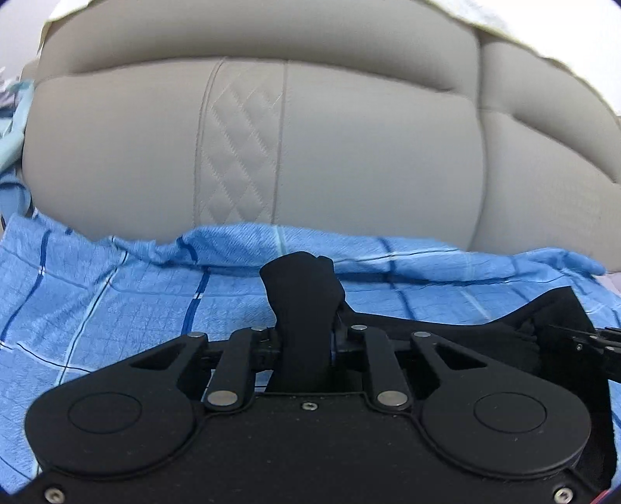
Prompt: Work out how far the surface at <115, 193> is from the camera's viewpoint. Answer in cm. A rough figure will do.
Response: 27

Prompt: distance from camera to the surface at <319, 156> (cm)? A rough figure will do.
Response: 29

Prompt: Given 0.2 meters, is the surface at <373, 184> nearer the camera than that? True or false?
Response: False.

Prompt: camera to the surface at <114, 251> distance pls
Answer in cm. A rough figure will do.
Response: 27

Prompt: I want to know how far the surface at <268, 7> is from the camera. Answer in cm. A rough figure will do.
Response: 25

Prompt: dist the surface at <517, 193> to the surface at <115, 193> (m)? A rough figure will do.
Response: 0.56

